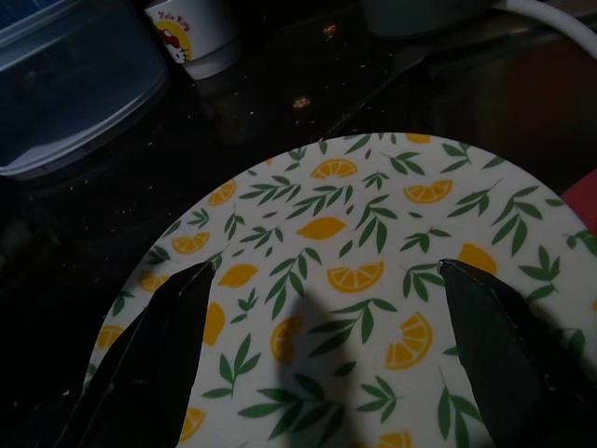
Measured from the camera, the surface at (63, 186) is 0.346m away.
Measured from the camera, the surface at (176, 291) is 0.086m away.
The surface at (316, 167) appears at a camera distance of 0.205m.
The real-world distance between the surface at (402, 242) and the surface at (63, 186) is approximately 0.324m.
Looking at the surface at (402, 242) and the surface at (152, 35), the one further back is the surface at (152, 35).
The z-distance from the camera to the surface at (111, 252) is 0.228m.
Straight-line distance, the surface at (162, 217) to the surface at (152, 35): 0.314m.
